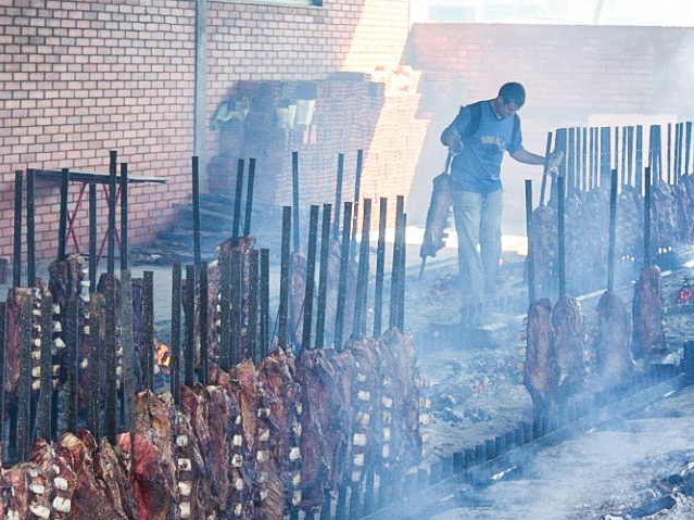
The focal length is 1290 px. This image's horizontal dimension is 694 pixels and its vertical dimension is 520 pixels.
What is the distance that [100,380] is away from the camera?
5.85m

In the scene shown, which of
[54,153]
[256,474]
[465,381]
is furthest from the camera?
[54,153]

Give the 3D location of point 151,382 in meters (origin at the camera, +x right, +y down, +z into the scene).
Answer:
(-0.89, 0.56, 5.94)

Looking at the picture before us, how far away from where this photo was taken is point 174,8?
16374mm

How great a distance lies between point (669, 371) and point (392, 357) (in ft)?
12.7

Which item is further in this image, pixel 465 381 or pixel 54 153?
pixel 54 153

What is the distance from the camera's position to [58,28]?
1474cm

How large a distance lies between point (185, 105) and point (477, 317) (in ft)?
20.6

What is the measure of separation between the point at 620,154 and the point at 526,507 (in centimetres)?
969

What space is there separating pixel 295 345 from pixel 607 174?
4.95 metres

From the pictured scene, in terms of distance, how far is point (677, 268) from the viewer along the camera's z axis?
1573cm

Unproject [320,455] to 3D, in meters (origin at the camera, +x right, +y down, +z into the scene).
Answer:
(-0.13, 1.00, 6.67)

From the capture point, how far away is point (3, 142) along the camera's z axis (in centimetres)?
1419

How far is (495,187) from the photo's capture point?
1230 cm

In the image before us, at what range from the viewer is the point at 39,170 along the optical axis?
13682 mm

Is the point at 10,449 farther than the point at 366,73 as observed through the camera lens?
No

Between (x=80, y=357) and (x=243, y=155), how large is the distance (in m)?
9.75

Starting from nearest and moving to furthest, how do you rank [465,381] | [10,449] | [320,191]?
1. [10,449]
2. [465,381]
3. [320,191]

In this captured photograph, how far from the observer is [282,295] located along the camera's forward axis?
274 inches

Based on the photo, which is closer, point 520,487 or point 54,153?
point 520,487

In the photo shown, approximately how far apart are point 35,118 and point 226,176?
313 centimetres

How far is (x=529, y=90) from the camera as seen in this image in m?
21.3

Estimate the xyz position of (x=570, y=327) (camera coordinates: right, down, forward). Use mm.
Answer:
(1530, 460, 8802)
